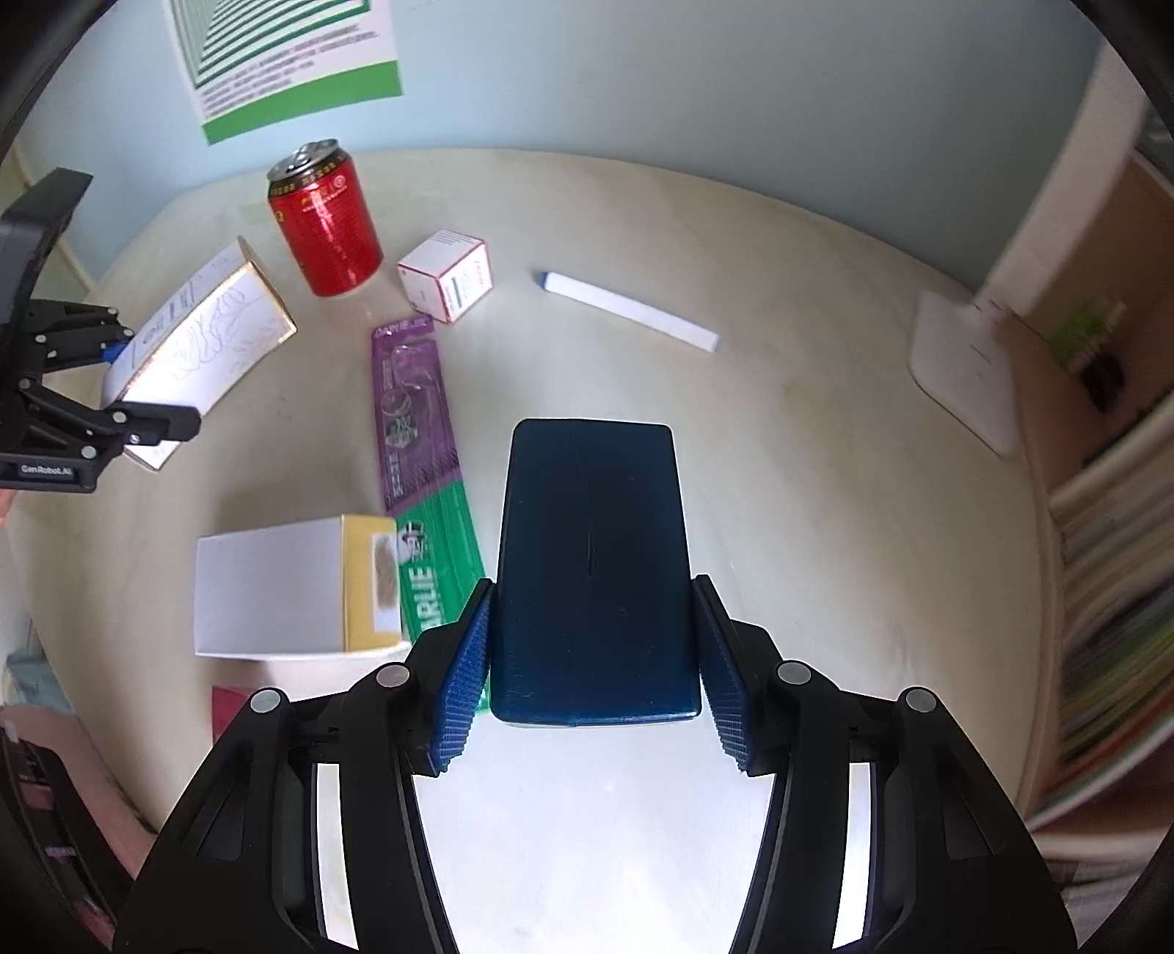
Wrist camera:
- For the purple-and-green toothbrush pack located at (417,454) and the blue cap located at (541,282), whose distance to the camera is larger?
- I'd go with the blue cap.
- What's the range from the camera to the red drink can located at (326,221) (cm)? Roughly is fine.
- Close to 22cm.
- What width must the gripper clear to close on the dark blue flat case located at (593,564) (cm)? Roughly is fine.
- Probably around 5cm.
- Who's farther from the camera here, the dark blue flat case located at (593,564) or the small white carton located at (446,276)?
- I'd go with the small white carton.
